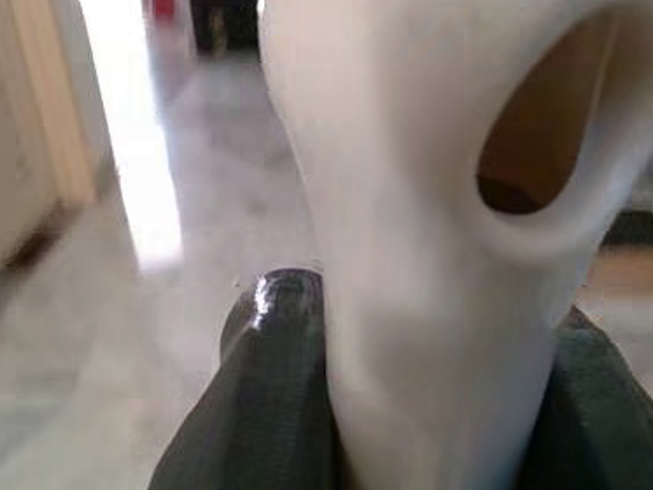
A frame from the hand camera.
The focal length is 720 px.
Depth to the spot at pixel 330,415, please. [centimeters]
6.7 centimeters.
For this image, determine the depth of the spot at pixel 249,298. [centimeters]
9.8 centimeters.
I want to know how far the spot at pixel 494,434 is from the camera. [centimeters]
6.4 centimeters.
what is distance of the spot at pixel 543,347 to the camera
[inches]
2.4 inches.
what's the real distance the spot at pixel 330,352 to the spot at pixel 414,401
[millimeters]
10 millimeters.
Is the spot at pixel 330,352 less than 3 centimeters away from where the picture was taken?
No.
